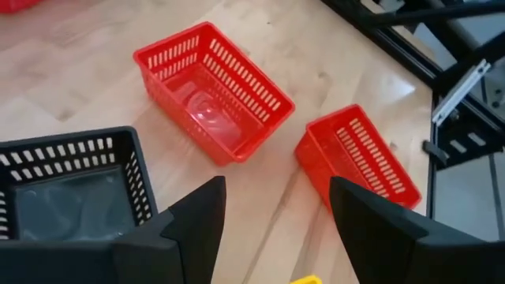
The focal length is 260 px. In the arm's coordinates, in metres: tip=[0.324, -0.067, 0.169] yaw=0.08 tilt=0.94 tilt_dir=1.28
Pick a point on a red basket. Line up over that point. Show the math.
Red basket: pixel (207, 86)
Where the gripper would land: (187, 242)
Gap right in the picture ~ 0.001 m
Gap up in the picture ~ 0.193 m
Picture right, in the arm's axes = (cos(yaw), sin(yaw)) = (cos(0.08), sin(0.08)) = (0.997, 0.080)
Picture up, in the arm's axes = (-sin(yaw), cos(yaw)) = (-0.080, 0.997)
Move = gap right * picture right + gap up * picture up = 0.001 * (0.997, 0.080) + 0.193 * (-0.080, 0.997) = (-0.014, 0.193) m
New position = tip + move = (0.324, -0.067) + (-0.014, 0.193) = (0.310, 0.126) m
Distance to move = sqrt((-0.014)**2 + 0.193**2) = 0.194 m
Lined up already (within 0.02 m)? 0.194 >= 0.02, so no
